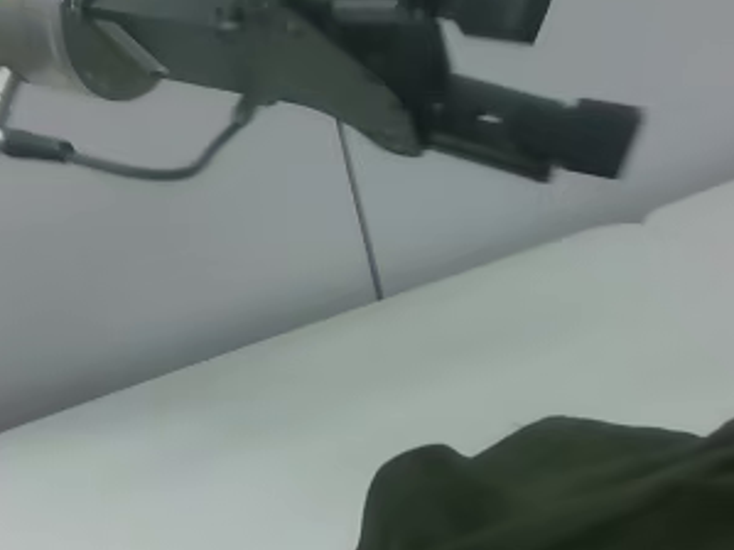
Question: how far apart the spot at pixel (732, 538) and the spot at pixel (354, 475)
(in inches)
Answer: 8 in.

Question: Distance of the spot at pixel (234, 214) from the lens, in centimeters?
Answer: 87 cm.

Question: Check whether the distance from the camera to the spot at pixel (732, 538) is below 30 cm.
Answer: Nope.

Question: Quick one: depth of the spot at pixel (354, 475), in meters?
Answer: 0.66 m.

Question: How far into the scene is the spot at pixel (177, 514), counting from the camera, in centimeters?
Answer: 66 cm.

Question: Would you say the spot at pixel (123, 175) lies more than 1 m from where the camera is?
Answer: Nope.

